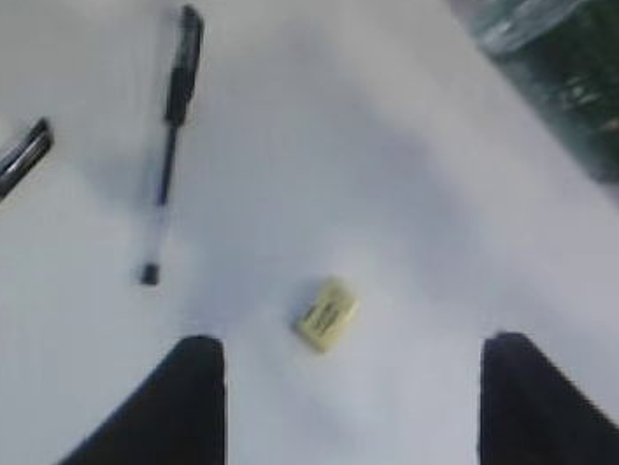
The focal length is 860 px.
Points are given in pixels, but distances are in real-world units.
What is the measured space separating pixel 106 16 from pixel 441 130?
207 mm

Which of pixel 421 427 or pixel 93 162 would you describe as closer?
pixel 93 162

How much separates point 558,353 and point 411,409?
111 mm

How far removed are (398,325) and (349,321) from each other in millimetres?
30

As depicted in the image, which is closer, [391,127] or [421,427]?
[421,427]

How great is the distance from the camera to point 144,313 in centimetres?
41.4

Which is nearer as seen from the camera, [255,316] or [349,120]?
[255,316]

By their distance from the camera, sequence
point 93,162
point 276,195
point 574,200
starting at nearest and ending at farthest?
point 93,162, point 276,195, point 574,200

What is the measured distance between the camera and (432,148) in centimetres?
51.5

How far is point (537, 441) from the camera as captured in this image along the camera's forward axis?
3.60 inches

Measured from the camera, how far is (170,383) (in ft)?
0.341

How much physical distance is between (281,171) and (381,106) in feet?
0.270

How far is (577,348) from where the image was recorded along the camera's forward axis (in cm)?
52.4

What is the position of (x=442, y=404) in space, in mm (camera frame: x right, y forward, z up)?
(72, 472, -92)

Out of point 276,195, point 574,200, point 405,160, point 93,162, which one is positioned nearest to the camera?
point 93,162

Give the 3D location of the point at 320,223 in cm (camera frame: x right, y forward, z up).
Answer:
(0.6, 46.8, 0.5)

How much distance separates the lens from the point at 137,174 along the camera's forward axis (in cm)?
43.1

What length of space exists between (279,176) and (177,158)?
5.7 cm

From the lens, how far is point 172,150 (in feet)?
1.445

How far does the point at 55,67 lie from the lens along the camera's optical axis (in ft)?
1.398

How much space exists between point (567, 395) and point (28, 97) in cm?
36.7

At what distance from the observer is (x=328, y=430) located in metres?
0.439

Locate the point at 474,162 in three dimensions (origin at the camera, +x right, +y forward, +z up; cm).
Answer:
(10.2, 52.7, 4.3)
